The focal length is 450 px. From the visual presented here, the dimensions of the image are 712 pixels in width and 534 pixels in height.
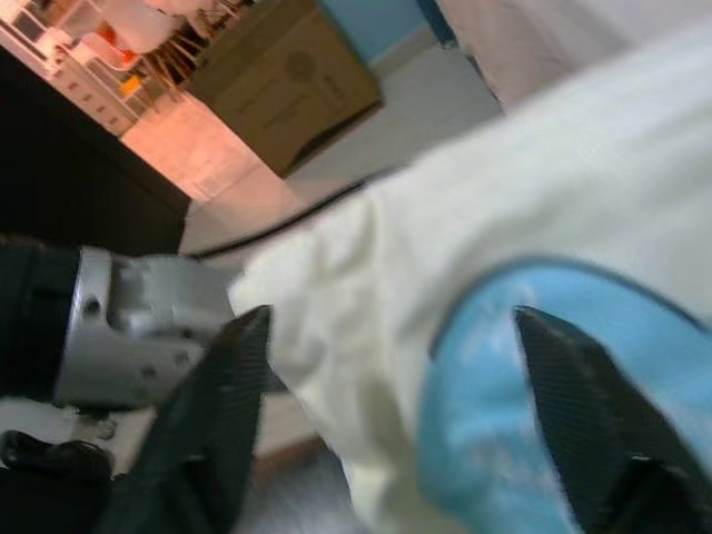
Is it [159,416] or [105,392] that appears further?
[105,392]

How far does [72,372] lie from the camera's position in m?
0.178

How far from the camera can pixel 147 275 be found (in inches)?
7.82

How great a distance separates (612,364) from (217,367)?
2.90 inches

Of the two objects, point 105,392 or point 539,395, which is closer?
point 539,395

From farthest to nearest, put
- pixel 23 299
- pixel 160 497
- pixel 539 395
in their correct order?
pixel 23 299 > pixel 539 395 > pixel 160 497

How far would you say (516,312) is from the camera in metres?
0.118

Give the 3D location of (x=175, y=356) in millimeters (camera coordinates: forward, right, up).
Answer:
(190, -76, -40)

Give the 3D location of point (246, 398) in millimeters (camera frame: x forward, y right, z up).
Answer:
(89, -22, -27)

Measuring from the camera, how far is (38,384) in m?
0.176

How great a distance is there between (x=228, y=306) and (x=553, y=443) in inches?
5.89

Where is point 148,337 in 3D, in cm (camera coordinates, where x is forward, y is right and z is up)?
(18.6, -8.6, -3.2)

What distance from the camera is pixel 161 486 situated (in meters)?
0.062

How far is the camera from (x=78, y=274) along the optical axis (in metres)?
0.181

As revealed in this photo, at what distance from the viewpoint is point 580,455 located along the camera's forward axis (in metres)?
0.083

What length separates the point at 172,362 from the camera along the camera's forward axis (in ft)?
0.621

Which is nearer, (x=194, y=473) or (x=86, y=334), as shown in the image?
(x=194, y=473)

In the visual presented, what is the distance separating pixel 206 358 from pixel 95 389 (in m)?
0.130

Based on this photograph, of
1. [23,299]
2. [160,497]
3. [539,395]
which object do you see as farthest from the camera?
[23,299]

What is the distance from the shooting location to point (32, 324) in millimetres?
167

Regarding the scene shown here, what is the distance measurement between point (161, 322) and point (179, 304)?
1.1cm
